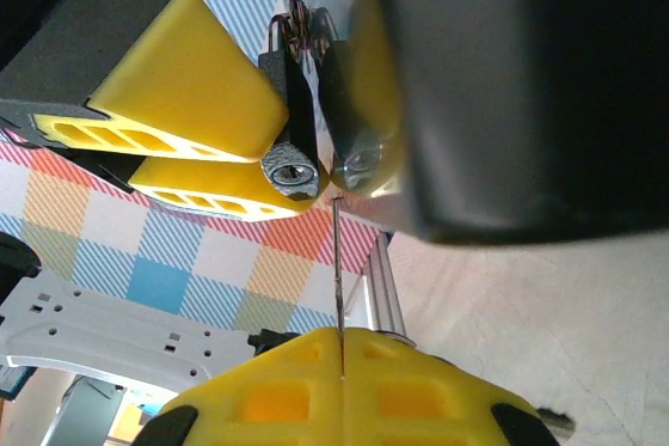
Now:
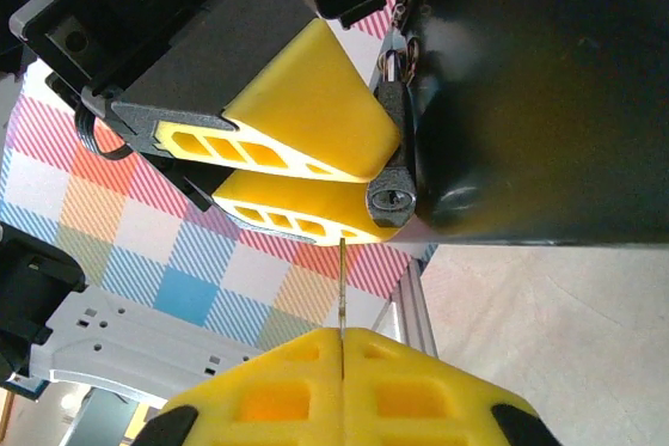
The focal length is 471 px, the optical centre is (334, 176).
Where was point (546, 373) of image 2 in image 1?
[495, 320]
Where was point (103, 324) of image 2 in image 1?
[58, 308]
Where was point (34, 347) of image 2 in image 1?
out of view
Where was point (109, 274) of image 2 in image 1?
[78, 268]
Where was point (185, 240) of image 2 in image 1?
[153, 229]
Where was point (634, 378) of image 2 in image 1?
[568, 311]
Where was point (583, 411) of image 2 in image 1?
[526, 349]
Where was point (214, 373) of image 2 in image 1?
[176, 348]
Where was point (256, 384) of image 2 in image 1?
on the gripper
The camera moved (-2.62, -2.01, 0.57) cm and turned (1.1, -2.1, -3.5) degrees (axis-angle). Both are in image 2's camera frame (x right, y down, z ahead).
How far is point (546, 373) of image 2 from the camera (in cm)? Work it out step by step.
Match in image 1: (495, 320)
Lens distortion: small
Corrected for the turn = (495, 320) rotated by (-1.1, 2.1, 3.5) degrees = (506, 342)
Disparity in x = 506 - 546 = -40 px
Pixels from centre = 506 - 334 = 172 px
Depth = (focal length · move right - pixels from centre · move ahead) / disparity = (471 · (-2.62) - 172 · 0.57) / (-40) = (-1234.02 - 98.04) / (-40) = -1332.06 / (-40) = 33.3 cm
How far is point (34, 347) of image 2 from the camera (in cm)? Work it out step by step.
Match in image 1: out of view, so can't triangulate
Depth by eye ≈ 33.9 cm
